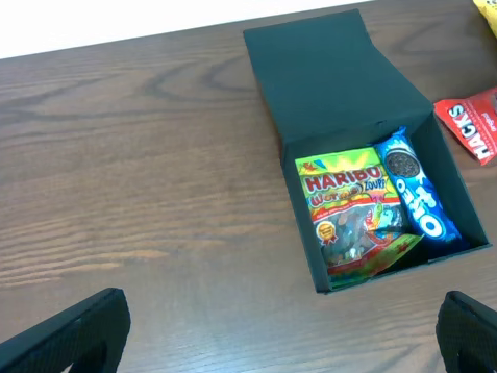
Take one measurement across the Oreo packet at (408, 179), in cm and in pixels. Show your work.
Real size ≈ 15.4 cm
Opposite edges: (388, 139), (444, 246)
Apparent size = √((444 - 388)² + (246 - 139)²) = 121 px
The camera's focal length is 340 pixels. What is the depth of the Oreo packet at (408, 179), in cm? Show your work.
Depth = focal length · real size / apparent size = 340 · 15.4 / 121 = 43.3 cm
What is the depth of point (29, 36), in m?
0.505
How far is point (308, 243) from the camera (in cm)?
42.4
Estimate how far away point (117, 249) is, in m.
0.442
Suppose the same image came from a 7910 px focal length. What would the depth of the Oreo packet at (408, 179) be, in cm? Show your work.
Depth = focal length · real size / apparent size = 7910 · 15.4 / 121 = 1006.7 cm
